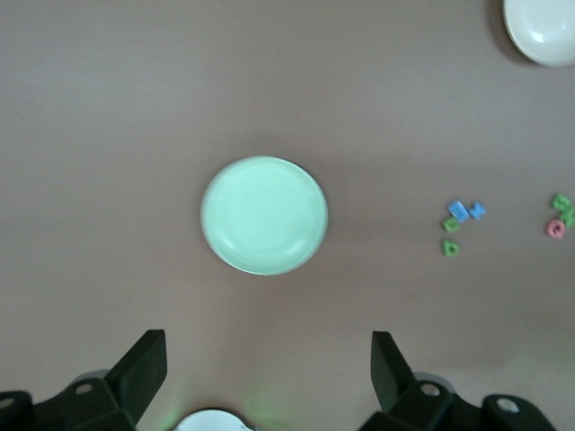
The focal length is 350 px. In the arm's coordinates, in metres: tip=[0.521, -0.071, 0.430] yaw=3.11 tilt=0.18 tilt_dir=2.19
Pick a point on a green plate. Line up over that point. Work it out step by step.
Green plate: pixel (264, 206)
Spot straight below the gripper: (254, 197)
Offset right in the image ≈ 0.016 m
Offset up in the image ≈ -0.017 m
Image right, in the arm's axes = (cos(yaw), sin(yaw)) = (cos(3.11), sin(3.11)) = (-1.000, 0.032)
Image up, in the arm's axes = (-sin(yaw), cos(yaw)) = (-0.032, -1.000)
Move = offset right × image right + offset up × image up = 0.016 × (-1.000, 0.032) + (-0.017) × (-0.032, -1.000) = (-0.015, 0.018) m
Goal = tip + move = (0.521, -0.071) + (-0.015, 0.018) = (0.506, -0.053) m
Length of the move = √((-0.015)² + 0.018²) = 0.023 m
Lined up already (within 0.02 m)? 0.023 ≥ 0.02, so no
